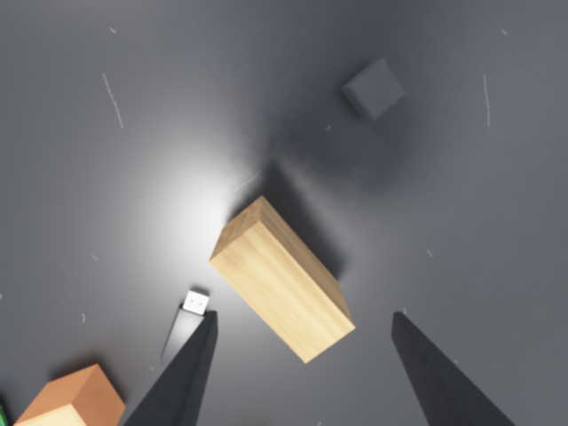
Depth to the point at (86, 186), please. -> 206 millimetres
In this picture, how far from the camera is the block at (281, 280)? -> 172 millimetres
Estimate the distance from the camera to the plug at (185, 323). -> 222 millimetres
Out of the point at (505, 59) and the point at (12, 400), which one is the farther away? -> the point at (12, 400)
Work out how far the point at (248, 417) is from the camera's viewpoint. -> 252 millimetres
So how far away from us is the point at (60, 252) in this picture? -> 216 millimetres
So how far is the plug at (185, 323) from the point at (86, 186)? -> 95 millimetres
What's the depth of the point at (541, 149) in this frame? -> 208 millimetres
